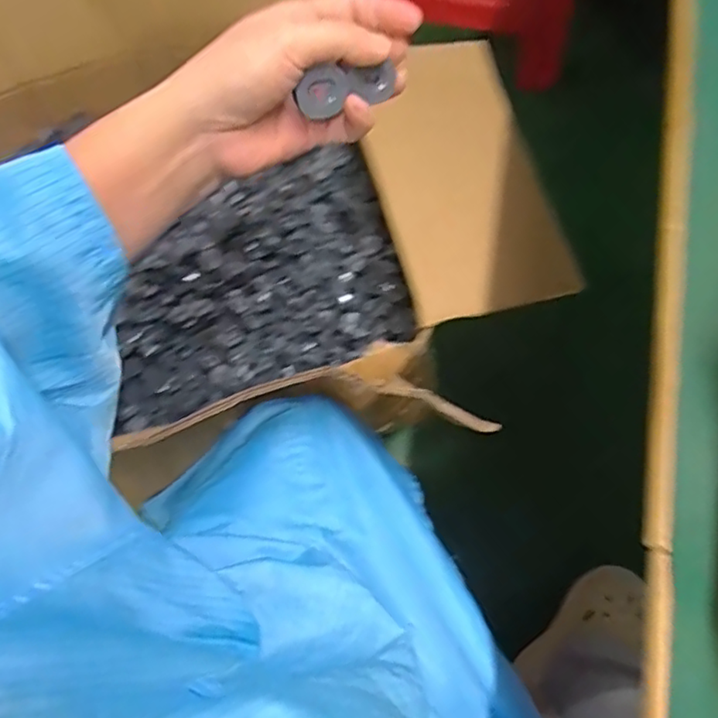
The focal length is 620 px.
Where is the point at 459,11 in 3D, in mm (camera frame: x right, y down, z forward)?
(183, -630, 1124)

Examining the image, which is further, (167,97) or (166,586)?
(166,586)

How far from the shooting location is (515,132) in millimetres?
1243

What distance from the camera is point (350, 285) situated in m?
0.891

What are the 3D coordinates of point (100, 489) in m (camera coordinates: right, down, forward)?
(-0.135, 0.068, 0.322)

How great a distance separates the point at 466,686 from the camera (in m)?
0.426

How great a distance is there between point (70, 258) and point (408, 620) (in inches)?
13.47

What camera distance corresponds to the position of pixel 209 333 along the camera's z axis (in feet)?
3.160

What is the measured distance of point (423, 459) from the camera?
1041mm

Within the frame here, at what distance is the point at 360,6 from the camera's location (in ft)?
1.038

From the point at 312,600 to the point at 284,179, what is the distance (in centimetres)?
67.3

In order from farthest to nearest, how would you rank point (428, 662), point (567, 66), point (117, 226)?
point (567, 66) → point (428, 662) → point (117, 226)

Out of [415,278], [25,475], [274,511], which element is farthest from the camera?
[415,278]

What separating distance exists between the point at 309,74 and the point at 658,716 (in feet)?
1.028

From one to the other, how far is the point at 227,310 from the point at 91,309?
2.116 ft

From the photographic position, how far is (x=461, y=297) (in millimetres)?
671

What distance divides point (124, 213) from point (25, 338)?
0.079 m

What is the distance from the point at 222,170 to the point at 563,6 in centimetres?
102.7

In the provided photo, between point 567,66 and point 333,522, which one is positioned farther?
point 567,66

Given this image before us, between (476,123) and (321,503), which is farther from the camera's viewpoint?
(476,123)

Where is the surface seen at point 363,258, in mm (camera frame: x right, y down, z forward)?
(6, -141, 872)

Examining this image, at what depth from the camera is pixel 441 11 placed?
3.693 ft

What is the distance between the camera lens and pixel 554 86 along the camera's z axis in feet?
3.906
